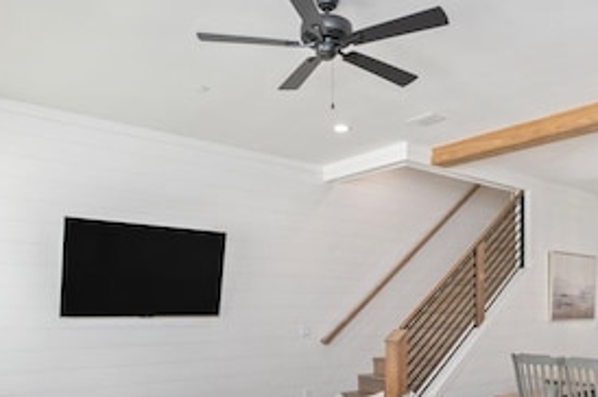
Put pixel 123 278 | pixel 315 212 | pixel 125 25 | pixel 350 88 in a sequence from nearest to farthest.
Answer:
pixel 125 25
pixel 350 88
pixel 123 278
pixel 315 212

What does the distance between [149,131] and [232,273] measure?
4.73ft

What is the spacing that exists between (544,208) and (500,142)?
8.29 ft

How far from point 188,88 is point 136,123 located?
3.42ft

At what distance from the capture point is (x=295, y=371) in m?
6.14

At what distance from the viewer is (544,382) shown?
15.5 ft

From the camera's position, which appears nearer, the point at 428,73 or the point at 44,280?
the point at 428,73

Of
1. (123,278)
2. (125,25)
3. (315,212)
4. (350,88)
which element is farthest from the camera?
(315,212)

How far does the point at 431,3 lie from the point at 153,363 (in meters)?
3.74

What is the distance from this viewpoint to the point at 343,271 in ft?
21.7

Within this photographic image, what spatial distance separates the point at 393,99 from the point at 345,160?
1799mm

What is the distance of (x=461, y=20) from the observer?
10.7 feet

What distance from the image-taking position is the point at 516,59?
3.72m

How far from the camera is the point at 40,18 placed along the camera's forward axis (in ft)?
11.5

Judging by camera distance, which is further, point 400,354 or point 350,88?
point 400,354

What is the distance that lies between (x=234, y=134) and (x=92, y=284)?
1.71 meters

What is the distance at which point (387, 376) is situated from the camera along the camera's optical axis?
555 centimetres

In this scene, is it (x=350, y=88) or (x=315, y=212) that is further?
(x=315, y=212)

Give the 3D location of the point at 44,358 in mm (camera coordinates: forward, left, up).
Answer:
(4779, 1934, -1263)

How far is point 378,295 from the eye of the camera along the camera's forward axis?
6939mm

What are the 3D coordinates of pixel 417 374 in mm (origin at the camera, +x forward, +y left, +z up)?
(6128, -1270, -1861)

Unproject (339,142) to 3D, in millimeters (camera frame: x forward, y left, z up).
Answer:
(5611, -395, 468)

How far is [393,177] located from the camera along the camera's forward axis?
7025mm
